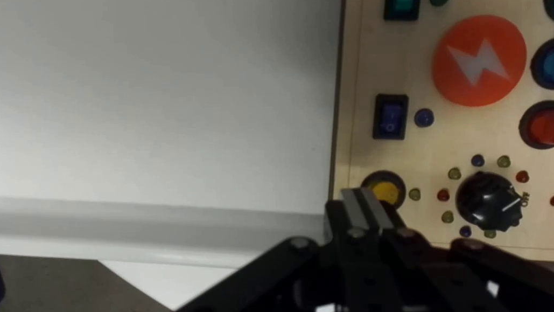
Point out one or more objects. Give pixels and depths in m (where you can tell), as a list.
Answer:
- blue rocker switch (389, 117): 0.191 m
- round yellow button (385, 191)
- black knob (488, 199): 0.186 m

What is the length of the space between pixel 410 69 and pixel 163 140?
0.139m

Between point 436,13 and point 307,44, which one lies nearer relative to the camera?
point 436,13

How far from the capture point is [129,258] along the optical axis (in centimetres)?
22.6

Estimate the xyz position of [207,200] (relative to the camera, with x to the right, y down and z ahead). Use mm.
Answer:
(-42, 27, 239)

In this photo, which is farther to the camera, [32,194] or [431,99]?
[32,194]

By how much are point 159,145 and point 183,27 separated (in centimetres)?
6.8

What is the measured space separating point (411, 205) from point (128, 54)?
0.562ft

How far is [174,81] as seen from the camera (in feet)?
0.724

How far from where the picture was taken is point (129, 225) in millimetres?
239

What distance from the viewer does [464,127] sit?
0.624 feet

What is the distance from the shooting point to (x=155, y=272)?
0.833ft

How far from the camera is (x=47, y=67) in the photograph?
22.4 cm

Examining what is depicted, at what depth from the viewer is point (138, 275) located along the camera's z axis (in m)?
0.255

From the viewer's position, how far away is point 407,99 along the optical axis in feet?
0.614

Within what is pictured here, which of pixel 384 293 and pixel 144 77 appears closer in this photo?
pixel 384 293

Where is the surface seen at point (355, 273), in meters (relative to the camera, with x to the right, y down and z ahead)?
(0.020, 0.030, 0.099)

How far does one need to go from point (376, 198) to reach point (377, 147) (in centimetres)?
4.4
